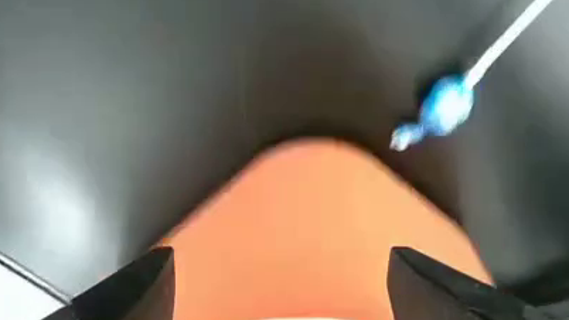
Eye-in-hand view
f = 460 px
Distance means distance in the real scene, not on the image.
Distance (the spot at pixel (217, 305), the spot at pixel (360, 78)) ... 12 cm
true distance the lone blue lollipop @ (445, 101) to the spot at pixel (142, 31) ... 14 cm
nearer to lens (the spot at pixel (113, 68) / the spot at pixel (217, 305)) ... the spot at pixel (217, 305)
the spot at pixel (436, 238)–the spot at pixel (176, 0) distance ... 17 cm
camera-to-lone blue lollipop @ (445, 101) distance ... 22 cm
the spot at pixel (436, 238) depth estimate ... 24 cm
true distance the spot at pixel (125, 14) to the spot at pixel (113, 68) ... 3 cm
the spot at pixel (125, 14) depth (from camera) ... 21 cm
